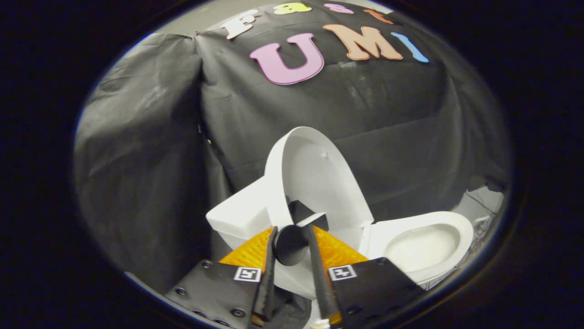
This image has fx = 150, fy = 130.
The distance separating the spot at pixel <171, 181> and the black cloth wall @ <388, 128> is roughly 86.8 centimetres.
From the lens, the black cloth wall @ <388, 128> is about 53.0 centimetres away.
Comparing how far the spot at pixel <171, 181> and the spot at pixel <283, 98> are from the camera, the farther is the spot at pixel <283, 98>.
